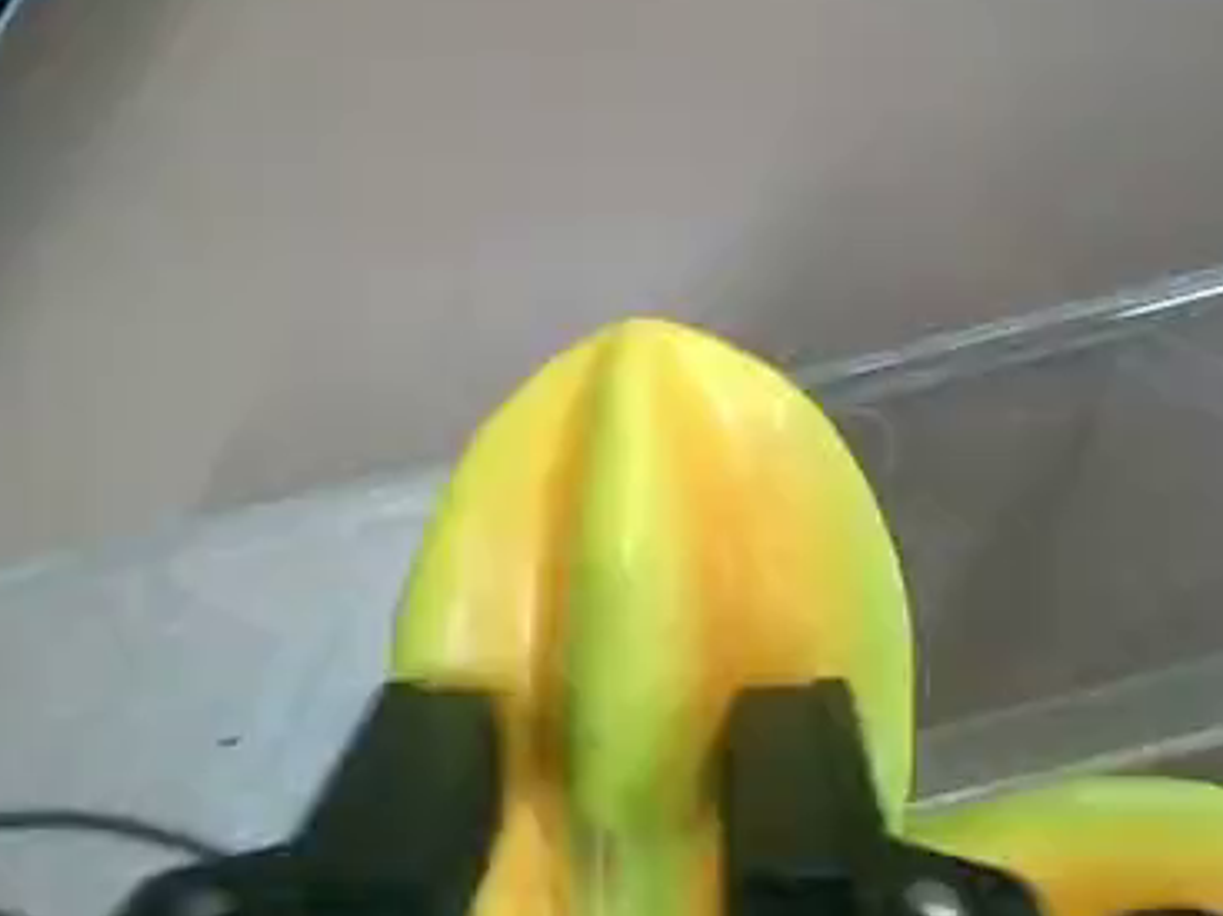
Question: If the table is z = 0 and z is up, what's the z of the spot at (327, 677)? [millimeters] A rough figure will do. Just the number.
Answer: 151

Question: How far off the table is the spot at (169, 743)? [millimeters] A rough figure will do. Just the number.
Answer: 151

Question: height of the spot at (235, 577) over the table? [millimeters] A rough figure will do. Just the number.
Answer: 151

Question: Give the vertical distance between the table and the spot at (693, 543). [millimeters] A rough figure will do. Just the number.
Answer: 217

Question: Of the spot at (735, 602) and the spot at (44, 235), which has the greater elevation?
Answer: spot at (735, 602)

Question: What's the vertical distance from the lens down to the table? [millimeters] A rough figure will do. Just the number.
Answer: 373

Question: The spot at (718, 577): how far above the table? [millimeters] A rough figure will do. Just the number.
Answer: 216

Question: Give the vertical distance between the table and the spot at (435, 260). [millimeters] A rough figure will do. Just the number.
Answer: 0

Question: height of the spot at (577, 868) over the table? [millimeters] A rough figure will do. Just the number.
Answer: 214

